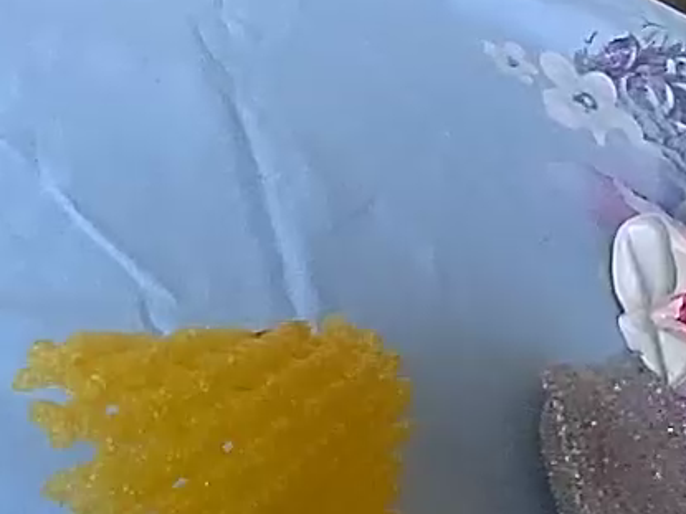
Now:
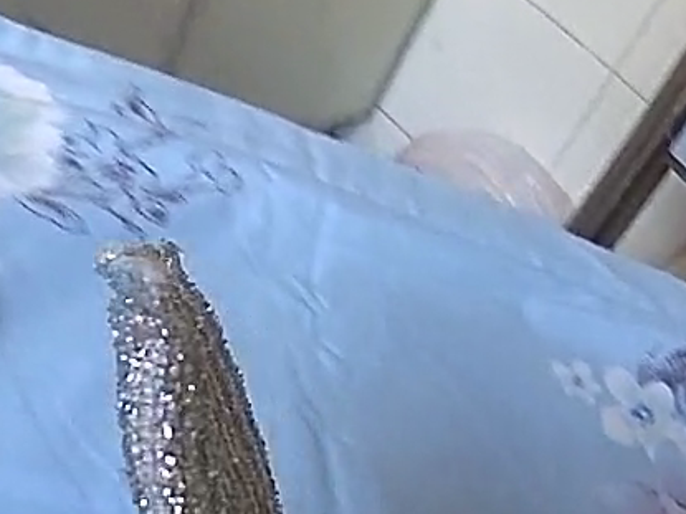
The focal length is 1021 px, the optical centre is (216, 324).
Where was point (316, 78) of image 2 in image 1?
out of view
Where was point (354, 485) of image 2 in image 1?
[276, 150]
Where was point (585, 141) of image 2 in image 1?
out of view
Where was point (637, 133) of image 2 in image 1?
out of view
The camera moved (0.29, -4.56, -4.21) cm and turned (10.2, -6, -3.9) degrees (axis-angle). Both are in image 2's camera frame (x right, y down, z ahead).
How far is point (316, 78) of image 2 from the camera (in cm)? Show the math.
Same point in image 1: out of view, so can't triangulate
Depth ≈ 117.1 cm
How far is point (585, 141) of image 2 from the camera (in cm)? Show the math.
Same point in image 1: out of view, so can't triangulate
Depth ≈ 108.5 cm
